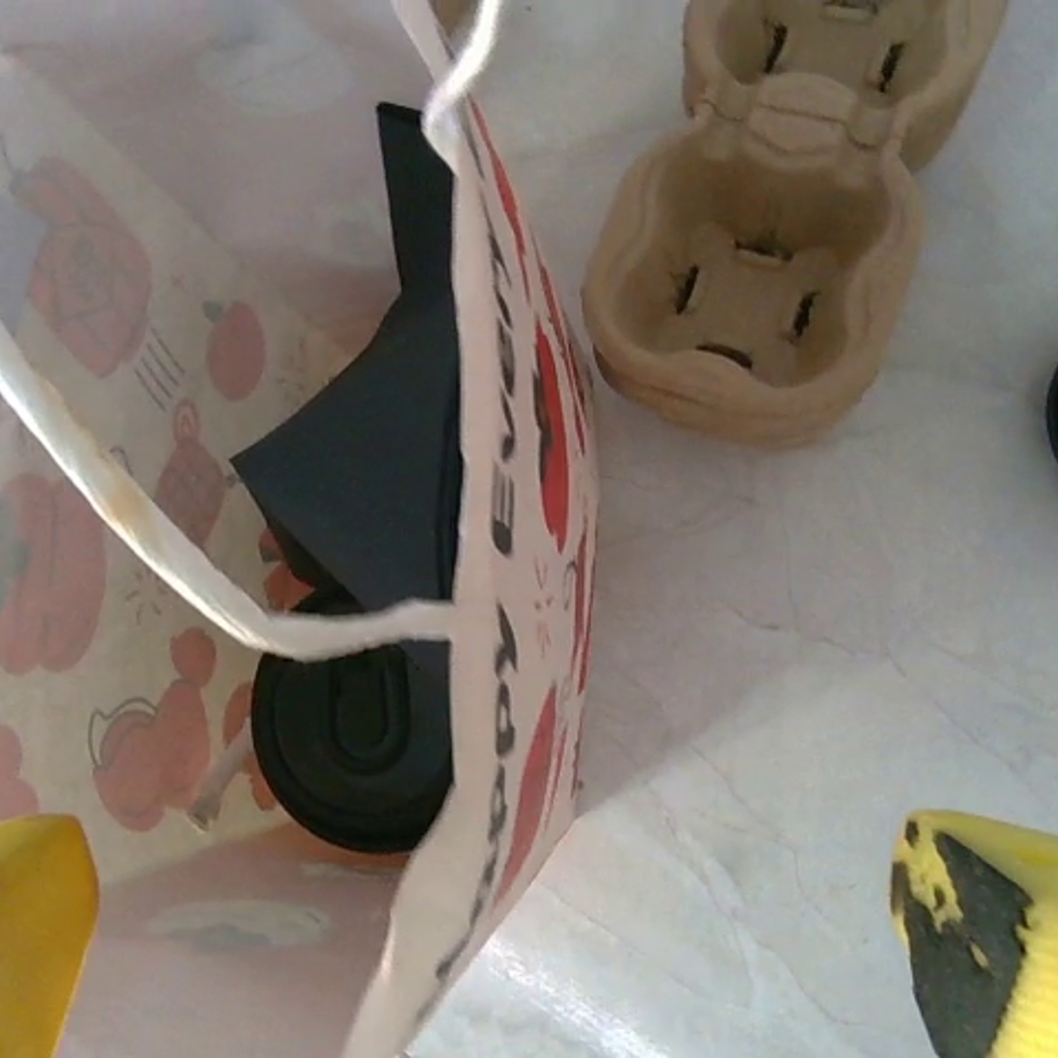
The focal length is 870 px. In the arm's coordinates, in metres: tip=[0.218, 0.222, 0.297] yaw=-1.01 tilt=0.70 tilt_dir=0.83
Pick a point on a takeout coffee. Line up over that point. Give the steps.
Takeout coffee: pixel (362, 750)
Going straight down, the gripper lands at: (638, 750)
Offset right in the picture ~ -0.078 m
Offset up in the picture ~ 0.005 m
Picture right, in the arm's axes = (cos(yaw), sin(yaw)) = (cos(-1.01), sin(-1.01)) = (0.532, -0.847)
Picture up, in the arm's axes = (-sin(yaw), cos(yaw)) = (0.847, 0.532)
Move = offset right * picture right + offset up * picture up = -0.078 * (0.532, -0.847) + 0.005 * (0.847, 0.532) = (-0.037, 0.069) m
New position = tip + move = (0.218, 0.222) + (-0.037, 0.069) = (0.181, 0.291) m
Length of the move = sqrt((-0.037)**2 + 0.069**2) = 0.078 m
Lined up to begin with (within 0.02 m)? 0.078 >= 0.02, so no
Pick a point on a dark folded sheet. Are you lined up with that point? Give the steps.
Dark folded sheet: pixel (378, 444)
Going straight down, the gripper lands at: (638, 750)
Offset right in the picture ~ -0.049 m
Offset up in the picture ~ 0.082 m
Picture right, in the arm's axes = (cos(yaw), sin(yaw)) = (cos(-1.01), sin(-1.01)) = (0.532, -0.847)
Picture up, in the arm's axes = (-sin(yaw), cos(yaw)) = (0.847, 0.532)
Move = offset right * picture right + offset up * picture up = -0.049 * (0.532, -0.847) + 0.082 * (0.847, 0.532) = (0.043, 0.085) m
New position = tip + move = (0.218, 0.222) + (0.043, 0.085) = (0.261, 0.307) m
Length of the move = sqrt(0.043**2 + 0.085**2) = 0.095 m
Lined up (within 0.02 m)? 0.095 >= 0.02, so no
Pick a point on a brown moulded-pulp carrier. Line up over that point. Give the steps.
Brown moulded-pulp carrier: pixel (787, 208)
Going straight down, the gripper lands at: (638, 750)
Offset right in the picture ~ 0.069 m
Offset up in the picture ~ 0.198 m
Picture right, in the arm's axes = (cos(yaw), sin(yaw)) = (cos(-1.01), sin(-1.01)) = (0.532, -0.847)
Picture up, in the arm's axes = (-sin(yaw), cos(yaw)) = (0.847, 0.532)
Move = offset right * picture right + offset up * picture up = 0.069 * (0.532, -0.847) + 0.198 * (0.847, 0.532) = (0.204, 0.047) m
New position = tip + move = (0.218, 0.222) + (0.204, 0.047) = (0.422, 0.269) m
Length of the move = sqrt(0.204**2 + 0.047**2) = 0.209 m
Lined up to begin with (within 0.02 m)? 0.209 >= 0.02, so no
